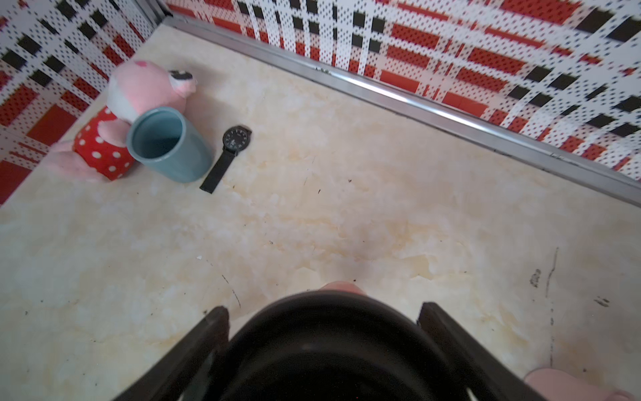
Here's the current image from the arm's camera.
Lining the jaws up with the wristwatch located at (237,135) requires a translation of 13.8 cm to the left and 1.1 cm up.
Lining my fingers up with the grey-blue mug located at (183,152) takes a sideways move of 18.2 cm to the left.
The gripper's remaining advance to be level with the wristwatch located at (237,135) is 29.2 cm.
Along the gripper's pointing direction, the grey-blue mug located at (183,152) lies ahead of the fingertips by 21.9 cm.
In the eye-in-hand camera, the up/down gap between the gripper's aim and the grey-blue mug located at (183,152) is 0.7 cm up.
